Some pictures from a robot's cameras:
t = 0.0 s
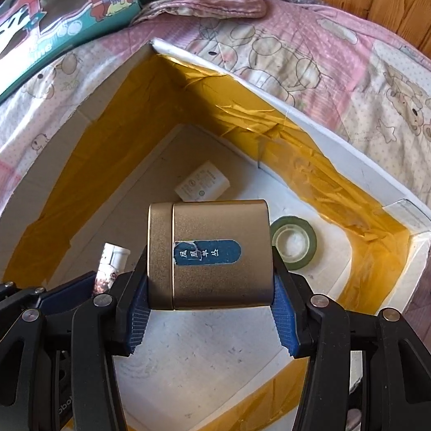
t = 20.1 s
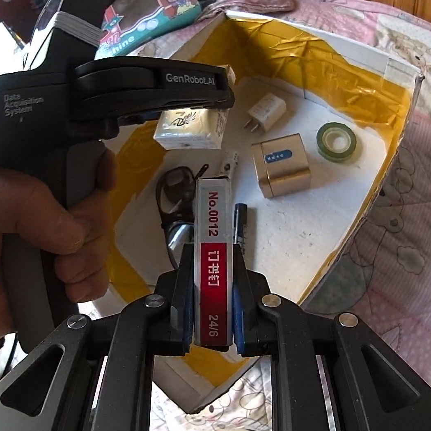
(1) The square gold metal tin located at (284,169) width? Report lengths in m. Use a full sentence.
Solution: In reality, the square gold metal tin located at (284,169) is 0.052 m wide.
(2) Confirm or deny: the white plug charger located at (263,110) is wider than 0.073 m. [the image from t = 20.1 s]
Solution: No
